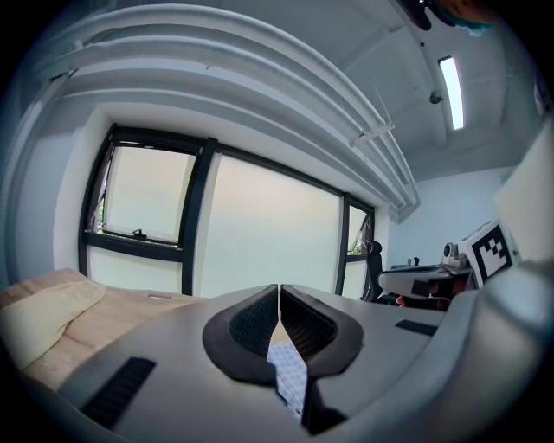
Of the two, the surface at [347, 196] and the surface at [228, 167], which is closest to the camera?
The surface at [228, 167]

I need to know if the surface at [219, 112] is closer than 40cm to the camera. Return a boolean.
False

The surface at [320, 195]: how much farther than the surface at [185, 202], in centimeters?
About 77.1cm

